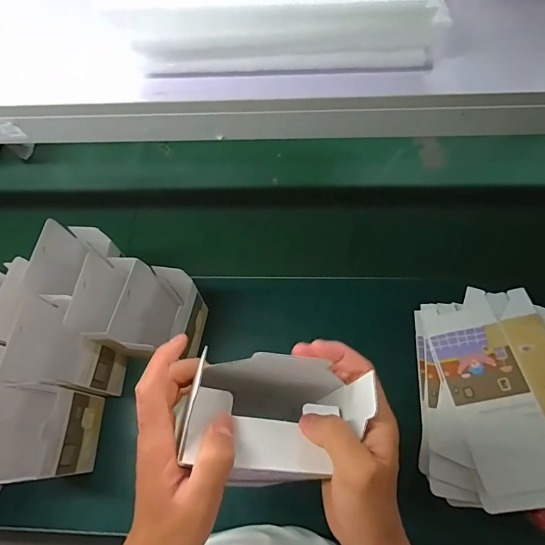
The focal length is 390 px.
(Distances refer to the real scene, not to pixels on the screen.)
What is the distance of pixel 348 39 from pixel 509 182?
717 millimetres

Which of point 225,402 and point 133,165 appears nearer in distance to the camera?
point 225,402

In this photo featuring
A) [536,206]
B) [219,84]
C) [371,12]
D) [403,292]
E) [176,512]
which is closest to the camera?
[176,512]

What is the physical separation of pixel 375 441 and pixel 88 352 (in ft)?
1.536

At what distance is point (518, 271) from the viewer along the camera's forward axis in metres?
0.900

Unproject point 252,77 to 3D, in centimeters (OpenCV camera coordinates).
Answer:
(-2.1, -20.2, 38.7)

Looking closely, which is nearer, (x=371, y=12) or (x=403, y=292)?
(x=371, y=12)

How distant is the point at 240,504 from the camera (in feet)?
1.871

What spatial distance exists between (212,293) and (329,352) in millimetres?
489

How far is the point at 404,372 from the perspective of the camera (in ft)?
2.336

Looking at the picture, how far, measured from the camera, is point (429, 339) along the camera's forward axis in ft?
2.204

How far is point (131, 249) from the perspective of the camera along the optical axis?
835 mm

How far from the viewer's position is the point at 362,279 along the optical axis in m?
0.773

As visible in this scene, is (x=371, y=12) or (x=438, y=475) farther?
(x=438, y=475)

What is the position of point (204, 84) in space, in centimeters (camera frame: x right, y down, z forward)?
(-7.2, -19.8, 39.4)

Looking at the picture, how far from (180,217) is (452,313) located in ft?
1.967

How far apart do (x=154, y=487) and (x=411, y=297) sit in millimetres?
588

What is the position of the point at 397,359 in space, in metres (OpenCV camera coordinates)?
(0.228, 0.157, 0.723)

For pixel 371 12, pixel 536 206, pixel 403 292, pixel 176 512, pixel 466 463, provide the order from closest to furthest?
pixel 176 512 < pixel 371 12 < pixel 466 463 < pixel 403 292 < pixel 536 206

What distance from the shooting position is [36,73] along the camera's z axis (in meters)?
0.503

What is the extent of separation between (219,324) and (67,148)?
2.016 ft

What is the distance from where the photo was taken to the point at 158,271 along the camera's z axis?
609 millimetres

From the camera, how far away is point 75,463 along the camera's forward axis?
2.005ft
